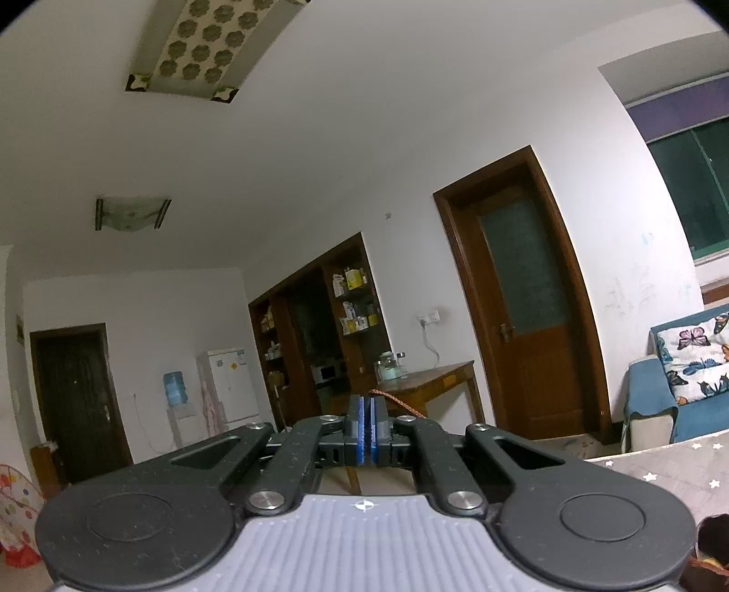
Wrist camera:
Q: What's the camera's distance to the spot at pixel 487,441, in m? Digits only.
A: 0.09
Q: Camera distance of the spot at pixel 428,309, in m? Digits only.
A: 2.62
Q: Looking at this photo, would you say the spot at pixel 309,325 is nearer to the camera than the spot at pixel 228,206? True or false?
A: false
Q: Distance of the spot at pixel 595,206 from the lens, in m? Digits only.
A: 1.65
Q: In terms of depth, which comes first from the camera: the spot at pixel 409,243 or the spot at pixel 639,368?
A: spot at pixel 639,368
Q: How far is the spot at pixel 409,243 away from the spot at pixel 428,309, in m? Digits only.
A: 0.56
